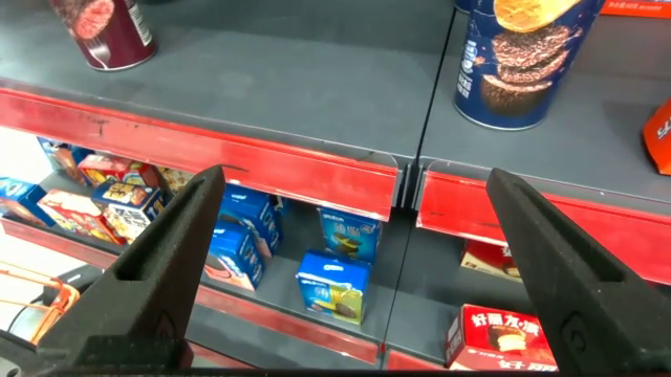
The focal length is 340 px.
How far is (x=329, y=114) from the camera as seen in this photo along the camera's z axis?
10.67 inches

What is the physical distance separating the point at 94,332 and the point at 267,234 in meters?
0.532

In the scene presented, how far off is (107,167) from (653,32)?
2.756 feet

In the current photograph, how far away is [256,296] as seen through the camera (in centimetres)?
57.8

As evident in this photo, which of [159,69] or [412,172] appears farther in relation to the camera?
[159,69]

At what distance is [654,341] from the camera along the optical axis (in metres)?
0.063

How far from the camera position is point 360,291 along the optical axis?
46.2 cm

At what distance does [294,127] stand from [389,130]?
0.073 m

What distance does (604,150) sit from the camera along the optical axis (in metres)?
0.225

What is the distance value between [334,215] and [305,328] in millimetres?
198

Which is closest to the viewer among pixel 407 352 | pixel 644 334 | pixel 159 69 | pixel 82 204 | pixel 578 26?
pixel 644 334

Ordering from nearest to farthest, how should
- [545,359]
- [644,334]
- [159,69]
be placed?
[644,334] → [159,69] → [545,359]

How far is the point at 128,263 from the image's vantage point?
0.080 m

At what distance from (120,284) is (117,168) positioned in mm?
716

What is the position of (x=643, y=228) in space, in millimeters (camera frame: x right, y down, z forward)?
(185, 24, 202)

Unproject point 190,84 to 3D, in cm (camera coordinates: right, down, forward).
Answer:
(-13.2, -9.6, 31.4)

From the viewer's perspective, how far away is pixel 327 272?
0.479 metres

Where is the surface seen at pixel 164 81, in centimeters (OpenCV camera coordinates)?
(-16.0, -10.1, 32.1)

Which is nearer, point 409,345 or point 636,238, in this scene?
point 636,238

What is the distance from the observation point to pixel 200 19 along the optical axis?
401 millimetres

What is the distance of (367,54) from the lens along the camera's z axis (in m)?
0.327

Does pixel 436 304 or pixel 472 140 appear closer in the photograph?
pixel 472 140

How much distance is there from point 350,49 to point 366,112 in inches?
4.01
